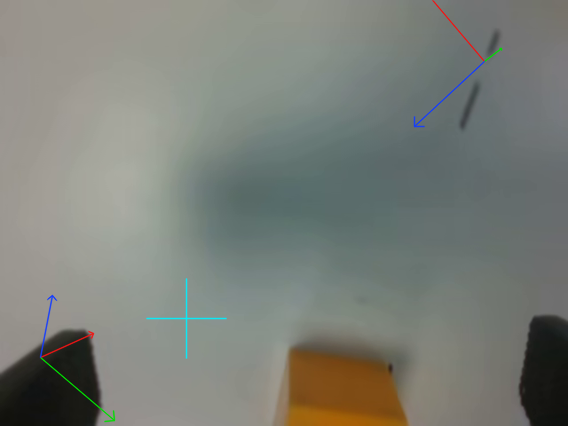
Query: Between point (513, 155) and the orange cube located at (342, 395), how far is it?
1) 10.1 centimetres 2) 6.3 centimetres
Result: 1
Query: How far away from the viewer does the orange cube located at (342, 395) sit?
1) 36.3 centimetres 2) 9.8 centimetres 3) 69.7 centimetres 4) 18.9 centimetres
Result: 4
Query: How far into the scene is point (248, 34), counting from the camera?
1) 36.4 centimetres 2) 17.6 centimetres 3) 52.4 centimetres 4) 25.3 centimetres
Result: 2
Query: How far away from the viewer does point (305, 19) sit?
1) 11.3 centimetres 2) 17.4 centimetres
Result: 2
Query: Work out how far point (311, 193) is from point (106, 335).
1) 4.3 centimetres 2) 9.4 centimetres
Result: 2
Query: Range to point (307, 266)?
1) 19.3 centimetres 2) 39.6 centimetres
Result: 1
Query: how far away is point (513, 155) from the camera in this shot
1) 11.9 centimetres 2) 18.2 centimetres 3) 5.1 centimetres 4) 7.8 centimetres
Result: 2
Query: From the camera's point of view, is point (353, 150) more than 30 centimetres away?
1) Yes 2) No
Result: 2
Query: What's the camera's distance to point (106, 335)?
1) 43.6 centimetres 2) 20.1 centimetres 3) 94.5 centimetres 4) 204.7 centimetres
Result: 2
